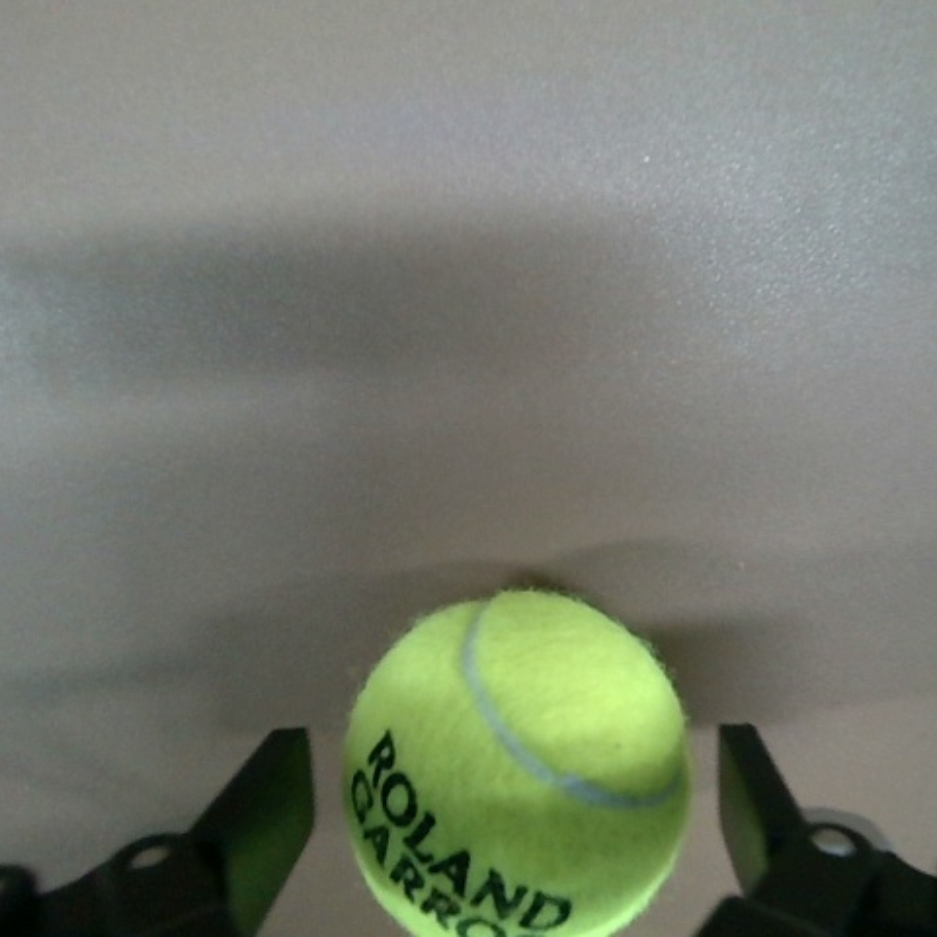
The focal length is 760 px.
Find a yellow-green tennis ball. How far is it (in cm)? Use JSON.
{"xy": [518, 766], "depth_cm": 12.2}
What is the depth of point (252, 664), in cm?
17.5
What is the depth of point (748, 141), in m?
0.15
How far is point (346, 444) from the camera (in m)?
0.16
